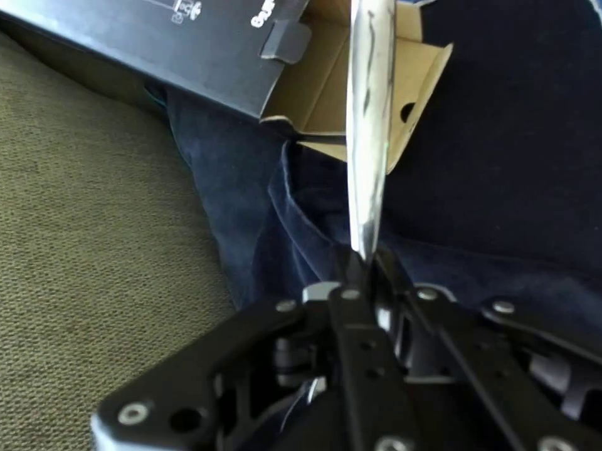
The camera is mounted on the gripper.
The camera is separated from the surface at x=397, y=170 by 11.6 in.
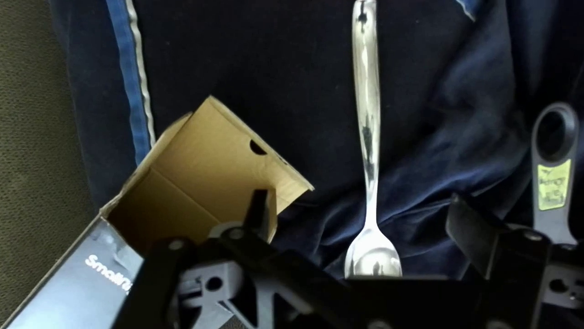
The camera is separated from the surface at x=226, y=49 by 8.5 in.
